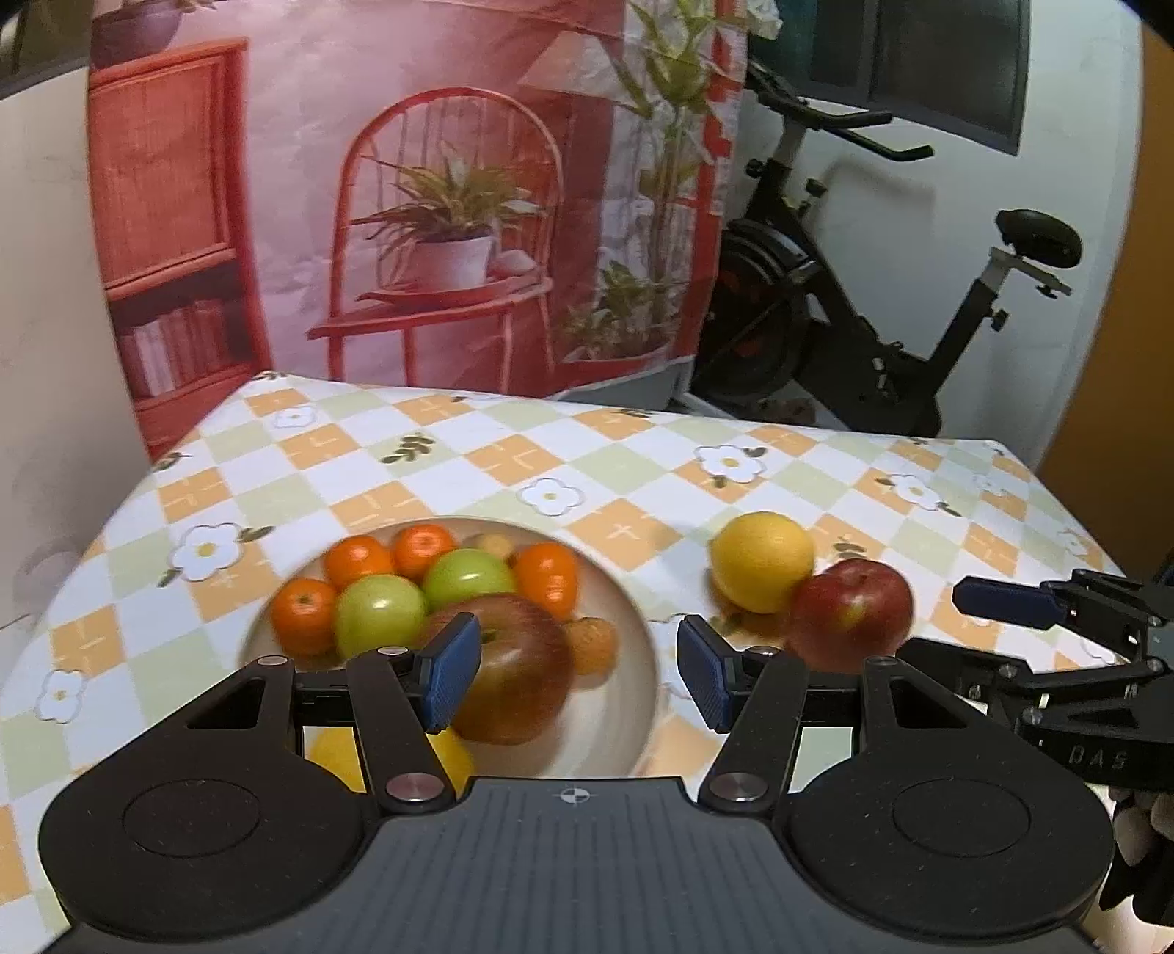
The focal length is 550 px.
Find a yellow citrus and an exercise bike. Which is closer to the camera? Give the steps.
Yellow citrus: at (760, 555), depth ≈ 27.5 cm
Exercise bike: at (764, 339), depth ≈ 130.9 cm
Depths: 27.5 < 130.9
Closer to the camera: yellow citrus
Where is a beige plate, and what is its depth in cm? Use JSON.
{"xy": [601, 733], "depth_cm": 22.7}
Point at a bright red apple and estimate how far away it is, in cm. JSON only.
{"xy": [515, 697], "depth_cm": 18.9}
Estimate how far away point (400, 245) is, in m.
0.720
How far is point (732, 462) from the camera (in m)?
0.434
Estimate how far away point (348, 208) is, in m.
0.634
